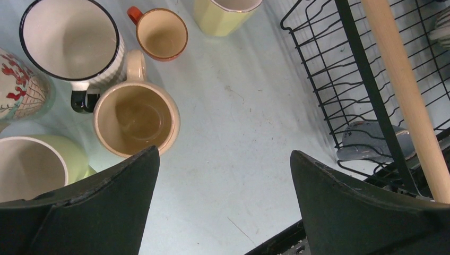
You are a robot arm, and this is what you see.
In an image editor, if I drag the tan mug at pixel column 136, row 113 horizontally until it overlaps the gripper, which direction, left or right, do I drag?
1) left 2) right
2) right
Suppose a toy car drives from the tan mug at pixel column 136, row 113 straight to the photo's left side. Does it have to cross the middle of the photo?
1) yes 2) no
2) no
